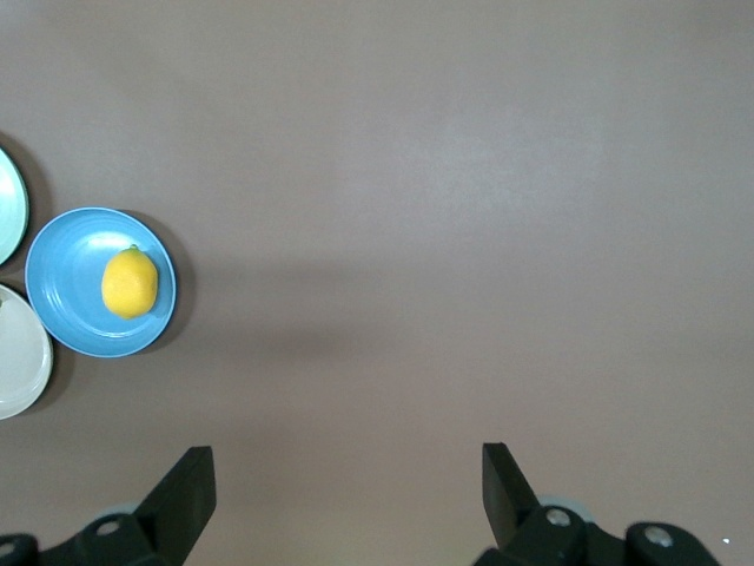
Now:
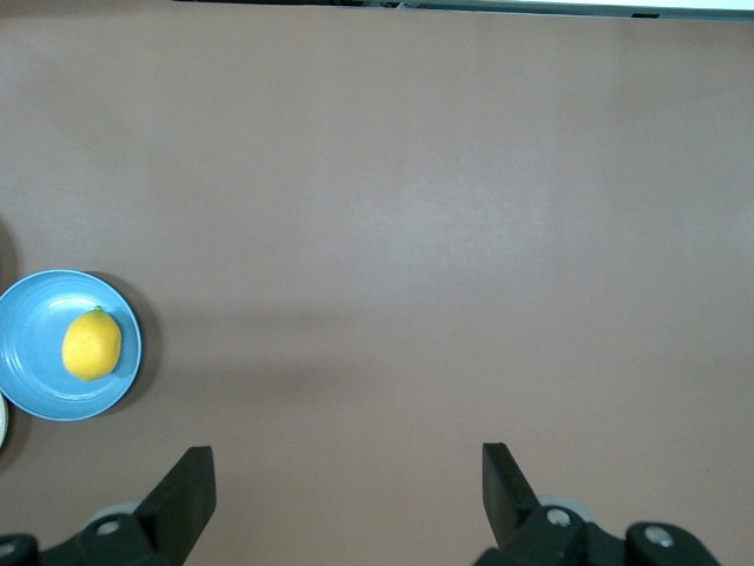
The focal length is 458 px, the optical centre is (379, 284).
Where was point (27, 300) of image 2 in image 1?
[63, 237]
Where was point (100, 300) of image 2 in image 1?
[135, 239]
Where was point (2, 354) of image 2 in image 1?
[43, 290]
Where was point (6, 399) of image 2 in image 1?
[49, 334]
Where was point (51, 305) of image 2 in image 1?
[88, 243]
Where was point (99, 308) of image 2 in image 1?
[135, 247]
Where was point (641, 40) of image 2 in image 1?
out of view
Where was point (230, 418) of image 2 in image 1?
[264, 358]
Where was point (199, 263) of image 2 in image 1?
[232, 201]
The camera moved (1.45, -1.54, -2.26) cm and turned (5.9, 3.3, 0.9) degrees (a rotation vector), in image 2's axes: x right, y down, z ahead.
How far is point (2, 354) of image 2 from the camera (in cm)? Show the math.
Same point in image 1: (43, 290)
Lens distortion: small
Corrected for the turn = (43, 290) rotated by (-5.9, -3.3, -0.9) degrees = (-2, 345)
Disparity in y = 345 - 354 = -9 px, too small to triangulate
Depth: about 59.1 cm
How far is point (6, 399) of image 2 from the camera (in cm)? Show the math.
Same point in image 1: (49, 334)
Lens distortion: small
Corrected for the turn = (49, 334) rotated by (-5.9, -3.3, -0.9) degrees = (2, 392)
Disparity in y = 392 - 399 = -7 px, too small to triangulate
Depth: about 61.1 cm
